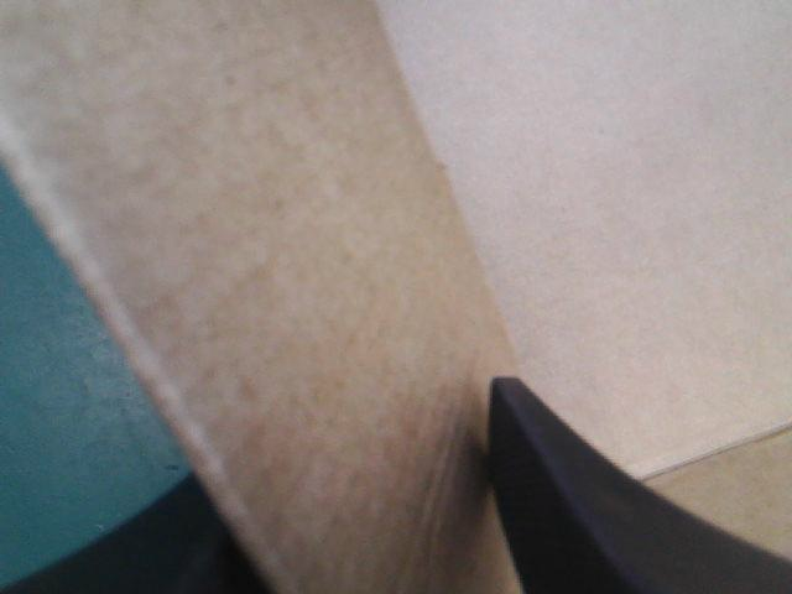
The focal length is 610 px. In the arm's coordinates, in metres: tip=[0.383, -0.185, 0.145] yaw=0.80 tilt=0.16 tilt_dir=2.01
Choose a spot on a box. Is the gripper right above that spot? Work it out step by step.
Box: at (311, 285)
Where the gripper would land: (399, 427)
Gap right in the image ≈ -0.014 m
Gap up in the image ≈ 0.037 m
Image right, in the arm's axes = (cos(yaw), sin(yaw)) = (cos(0.80), sin(0.80)) = (0.697, 0.717)
Image up, in the arm's axes = (-sin(yaw), cos(yaw)) = (-0.717, 0.697)
Move = gap right × image right + gap up × image up = -0.014 × (0.697, 0.717) + 0.037 × (-0.717, 0.697) = (-0.036, 0.016) m
Goal = tip + move = (0.383, -0.185) + (-0.036, 0.016) = (0.347, -0.169) m
Length of the move = √((-0.036)² + 0.016²) = 0.039 m
Lined up (within 0.02 m)? 0.039 ≥ 0.02, so no
